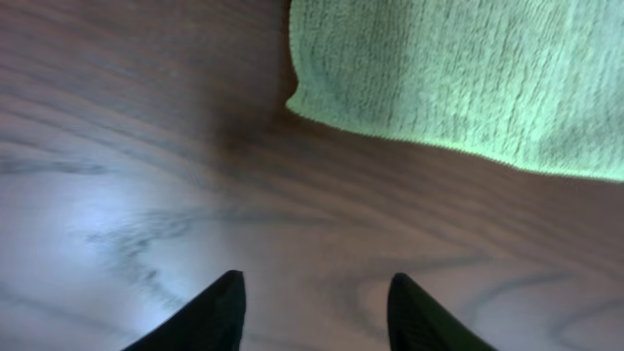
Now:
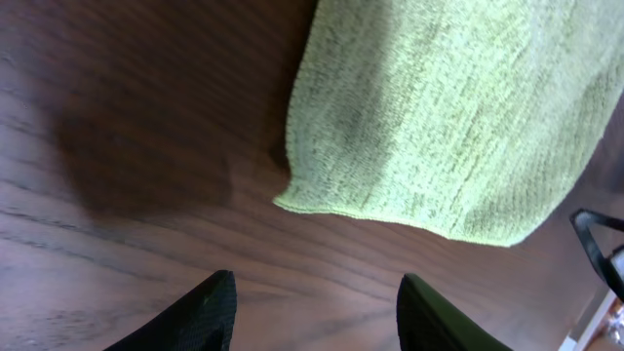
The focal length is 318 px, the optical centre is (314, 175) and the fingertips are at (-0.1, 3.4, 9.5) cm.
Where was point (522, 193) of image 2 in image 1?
[620, 113]
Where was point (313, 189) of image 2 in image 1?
[323, 97]
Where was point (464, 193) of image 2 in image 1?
[520, 112]
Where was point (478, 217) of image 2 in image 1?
[557, 144]
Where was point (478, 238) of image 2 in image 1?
[563, 167]
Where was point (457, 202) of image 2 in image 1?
[514, 122]
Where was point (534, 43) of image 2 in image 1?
out of view
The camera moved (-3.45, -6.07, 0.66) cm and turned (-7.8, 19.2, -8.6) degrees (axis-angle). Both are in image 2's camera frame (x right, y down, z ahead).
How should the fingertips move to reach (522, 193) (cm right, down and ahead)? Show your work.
In image 1: (620, 113)
Lens distortion: small
With the camera's turn undone = (620, 113) rotated by (7.8, -19.2, 8.6) degrees = (472, 116)
Disparity in y = 116 - 193 = -77 px
Pixels from centre = 116 - 175 = -59 px
Depth = (focal length × move down - pixels from centre × move ahead) / disparity = (318 × (-6.07) - (-59) × 0.66) / (-77) = (-1930.26 - (-38.94)) / (-77) = -1891.32 / (-77) = 24.6 cm
Right of the camera ≈ 16.3 cm
Down from the camera ≈ 1.4 cm
Offset = (right, down, depth) - fingertips = (16.3, 1.4, 24.6) - (-0.1, 3.4, 9.5) = (16.4, -2.0, 15.1) cm
Would closing now pinch that exact spot? no
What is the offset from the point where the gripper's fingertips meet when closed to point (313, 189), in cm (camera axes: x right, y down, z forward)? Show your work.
In image 1: (323, 97)
Lens distortion: small
With the camera's turn undone = (323, 97) rotated by (7.8, -19.2, 8.6) degrees = (228, 38)
Disparity in y = 38 - 189 = -151 px
Pixels from centre = 38 - 175 = -137 px
Depth = (focal length × move down - pixels from centre × move ahead) / disparity = (318 × (-6.07) - (-137) × 0.66) / (-151) = (-1930.26 - (-90.42)) / (-151) = -1839.84 / (-151) = 12.2 cm
Right of the camera = (x - centre x) × depth / focal length = (313 - 314) × 12.2 / 318 = 0.0 cm
Down from the camera = (y - centre y) × depth / focal length = (189 - 175) × 12.2 / 318 = 0.5 cm
Offset = (right, down, depth) - fingertips = (0.0, 0.5, 12.2) - (-0.1, 3.4, 9.5) = (0.1, -2.9, 2.7) cm
Would closing now pinch that exact spot? no
